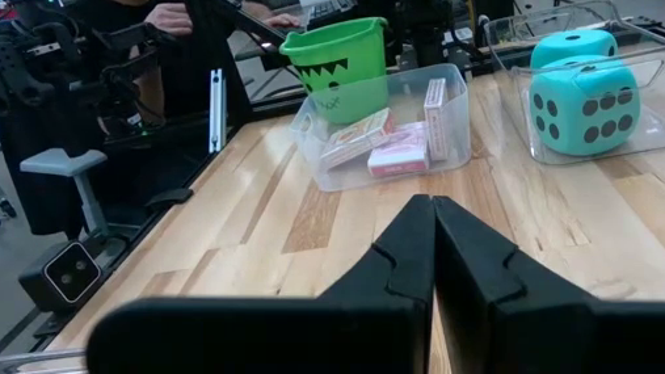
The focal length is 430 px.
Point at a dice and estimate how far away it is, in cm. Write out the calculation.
Position in the image: (583, 93)
Edges: (579, 57), (591, 153)
Apparent size = √((591 - 579)² + (153 - 57)²) = 97 px
Real size ≈ 9.6 cm
Depth = focal length · real size / apparent size = 430 · 9.6 / 97 = 42.6 cm
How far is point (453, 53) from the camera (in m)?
0.76
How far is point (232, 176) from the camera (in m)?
0.59
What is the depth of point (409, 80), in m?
0.57
